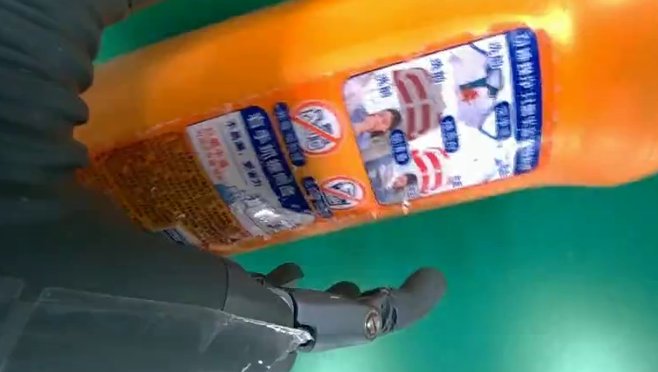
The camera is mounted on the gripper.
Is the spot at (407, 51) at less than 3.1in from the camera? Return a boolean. false
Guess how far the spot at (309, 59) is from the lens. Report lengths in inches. Roughly 5in.
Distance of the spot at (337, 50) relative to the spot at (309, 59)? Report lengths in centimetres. Somewhere around 1cm.
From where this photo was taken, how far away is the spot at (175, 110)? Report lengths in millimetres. Roughly 132mm from the viewpoint.
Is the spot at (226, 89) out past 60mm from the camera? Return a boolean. true
